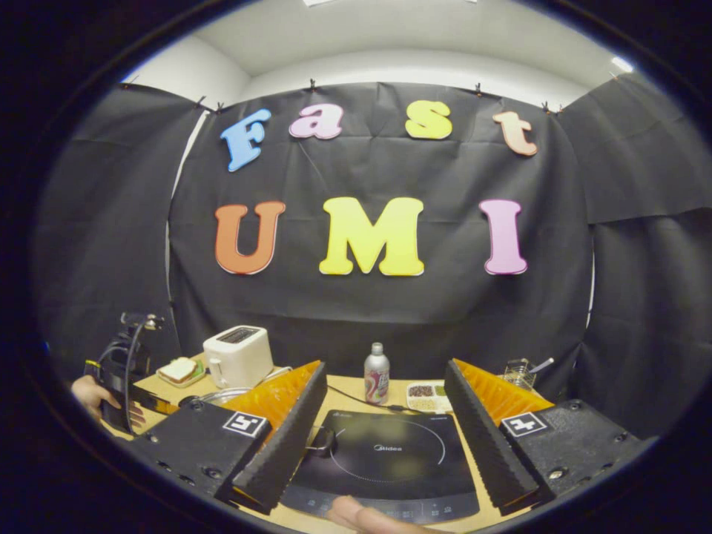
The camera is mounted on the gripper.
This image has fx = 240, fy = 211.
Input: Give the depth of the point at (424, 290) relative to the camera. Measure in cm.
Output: 80.0 centimetres
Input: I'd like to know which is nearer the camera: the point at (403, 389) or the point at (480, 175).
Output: the point at (403, 389)
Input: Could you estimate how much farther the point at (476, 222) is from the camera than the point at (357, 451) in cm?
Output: 46.8 centimetres
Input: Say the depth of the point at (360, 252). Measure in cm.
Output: 85.4 centimetres
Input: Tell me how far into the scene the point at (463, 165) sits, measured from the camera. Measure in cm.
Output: 79.7 centimetres
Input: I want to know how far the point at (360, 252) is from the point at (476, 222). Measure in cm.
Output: 44.6 centimetres
